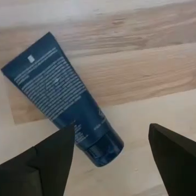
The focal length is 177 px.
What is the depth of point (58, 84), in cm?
12.0
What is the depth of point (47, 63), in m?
0.118
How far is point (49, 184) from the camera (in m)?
0.065
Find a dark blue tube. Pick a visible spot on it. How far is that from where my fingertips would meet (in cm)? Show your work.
Where the fingertips would meet: pixel (114, 130), depth ≈ 11.0 cm
Dark blue tube: pixel (56, 82), depth ≈ 12.0 cm
Forward = object depth − fingertip depth = 12.0 − 11.0 = 1.0 cm
Right of the fingertips ≈ -3.8 cm
Down from the fingertips ≈ -3.1 cm
Total distance = √(forward² + right² + down²) = √(1.0² + (-3.8)² + (-3.1)²) = 5.0 cm
